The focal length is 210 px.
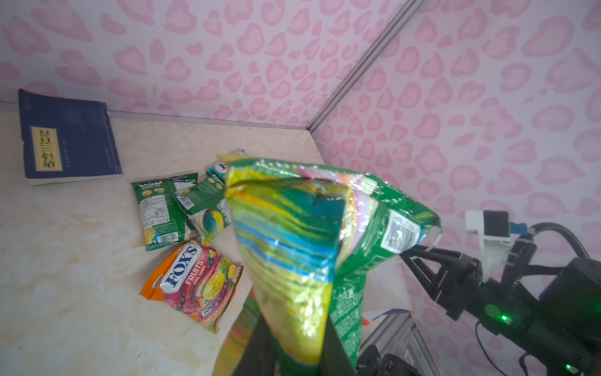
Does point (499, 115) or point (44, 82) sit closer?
point (44, 82)

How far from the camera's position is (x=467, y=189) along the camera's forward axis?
58.4cm

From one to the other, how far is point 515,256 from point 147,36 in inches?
27.54

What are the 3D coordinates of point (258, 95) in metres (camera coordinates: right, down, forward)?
(-0.112, -0.277, 0.674)

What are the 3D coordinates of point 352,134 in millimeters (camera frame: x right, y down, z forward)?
(233, -195, 824)

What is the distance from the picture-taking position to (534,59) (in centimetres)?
46.8

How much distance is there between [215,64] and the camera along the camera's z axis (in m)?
0.533

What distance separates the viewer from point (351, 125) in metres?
0.824

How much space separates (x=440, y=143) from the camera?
61.7 centimetres

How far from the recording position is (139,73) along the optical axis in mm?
477

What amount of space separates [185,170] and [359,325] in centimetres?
53.5

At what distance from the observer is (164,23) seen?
0.418 meters

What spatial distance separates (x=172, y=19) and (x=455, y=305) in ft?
2.197

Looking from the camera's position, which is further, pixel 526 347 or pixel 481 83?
pixel 481 83

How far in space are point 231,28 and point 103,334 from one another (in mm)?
597

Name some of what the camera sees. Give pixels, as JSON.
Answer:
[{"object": "striped packet", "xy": [285, 234]}]

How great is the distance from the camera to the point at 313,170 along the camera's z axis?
0.261ft

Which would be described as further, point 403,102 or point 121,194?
point 403,102
